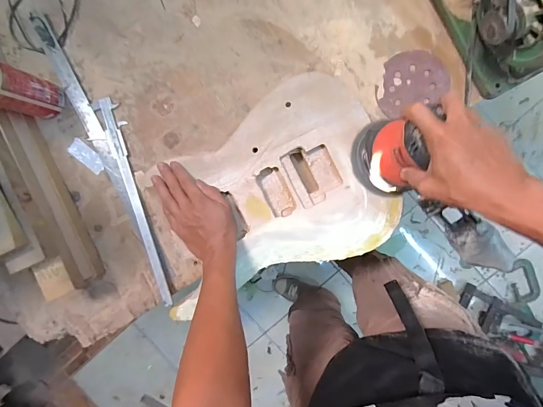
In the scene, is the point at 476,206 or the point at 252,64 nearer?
the point at 476,206

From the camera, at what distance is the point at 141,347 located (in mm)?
1400

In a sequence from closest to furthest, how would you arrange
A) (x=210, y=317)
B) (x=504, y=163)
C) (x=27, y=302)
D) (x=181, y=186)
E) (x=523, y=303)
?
(x=504, y=163), (x=210, y=317), (x=181, y=186), (x=27, y=302), (x=523, y=303)

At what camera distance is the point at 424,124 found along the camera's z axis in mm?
364

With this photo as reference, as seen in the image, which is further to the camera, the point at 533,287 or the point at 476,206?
the point at 533,287

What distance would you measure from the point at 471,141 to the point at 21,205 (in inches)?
24.25

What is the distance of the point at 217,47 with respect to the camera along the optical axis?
557mm

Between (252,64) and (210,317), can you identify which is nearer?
(210,317)

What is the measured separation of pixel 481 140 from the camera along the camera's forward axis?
1.139 feet

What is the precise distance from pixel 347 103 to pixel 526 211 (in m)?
0.290

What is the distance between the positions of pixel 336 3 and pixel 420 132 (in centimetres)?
31.0

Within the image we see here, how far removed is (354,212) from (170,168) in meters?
0.310

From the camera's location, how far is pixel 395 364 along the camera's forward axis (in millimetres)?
419

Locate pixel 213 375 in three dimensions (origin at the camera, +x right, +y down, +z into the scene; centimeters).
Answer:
(-6.0, 17.7, 33.1)

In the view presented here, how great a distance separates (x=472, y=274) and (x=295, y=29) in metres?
1.195

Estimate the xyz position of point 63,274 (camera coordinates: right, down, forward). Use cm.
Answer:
(-34.5, 11.8, 52.5)

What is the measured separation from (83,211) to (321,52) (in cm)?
52.1

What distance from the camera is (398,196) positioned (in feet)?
1.716

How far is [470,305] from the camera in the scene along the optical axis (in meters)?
1.268

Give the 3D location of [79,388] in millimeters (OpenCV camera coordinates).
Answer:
(-804, 775, 1330)

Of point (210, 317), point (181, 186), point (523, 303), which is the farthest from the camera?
point (523, 303)

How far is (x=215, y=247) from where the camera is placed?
484 mm

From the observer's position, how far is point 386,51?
0.542 m
